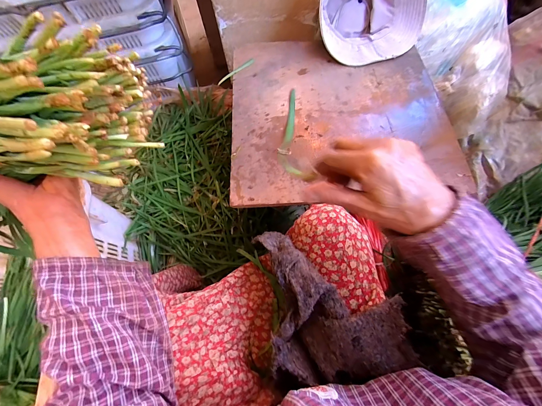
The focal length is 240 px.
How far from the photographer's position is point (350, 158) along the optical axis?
20.6 centimetres

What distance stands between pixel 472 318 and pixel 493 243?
0.089 meters

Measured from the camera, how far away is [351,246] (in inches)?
14.15

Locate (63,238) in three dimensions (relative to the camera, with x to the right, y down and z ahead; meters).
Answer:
(-0.208, 0.035, 0.239)

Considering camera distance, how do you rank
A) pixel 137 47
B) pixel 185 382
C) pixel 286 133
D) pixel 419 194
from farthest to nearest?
1. pixel 137 47
2. pixel 286 133
3. pixel 185 382
4. pixel 419 194

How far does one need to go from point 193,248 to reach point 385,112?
60.7 cm

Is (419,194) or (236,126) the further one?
(236,126)

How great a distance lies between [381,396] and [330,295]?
0.108 meters

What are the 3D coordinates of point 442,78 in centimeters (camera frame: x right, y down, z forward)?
(50.0, -36.3, 68.9)

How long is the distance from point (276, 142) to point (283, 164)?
54 mm

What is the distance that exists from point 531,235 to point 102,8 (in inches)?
42.94

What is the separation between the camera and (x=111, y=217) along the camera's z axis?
22.92 inches

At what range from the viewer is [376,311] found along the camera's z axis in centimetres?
31.8

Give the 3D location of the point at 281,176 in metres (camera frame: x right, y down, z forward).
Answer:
(0.021, -0.050, 0.436)

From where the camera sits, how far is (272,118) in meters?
0.495

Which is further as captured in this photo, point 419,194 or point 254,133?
point 254,133

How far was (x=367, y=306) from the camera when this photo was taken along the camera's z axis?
333mm

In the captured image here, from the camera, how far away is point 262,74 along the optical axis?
553 millimetres

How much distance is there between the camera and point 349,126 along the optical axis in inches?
19.34

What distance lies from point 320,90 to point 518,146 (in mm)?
749

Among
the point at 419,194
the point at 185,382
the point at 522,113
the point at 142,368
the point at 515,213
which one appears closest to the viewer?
the point at 419,194

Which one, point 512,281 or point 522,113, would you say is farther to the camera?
point 522,113

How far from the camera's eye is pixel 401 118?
506 millimetres
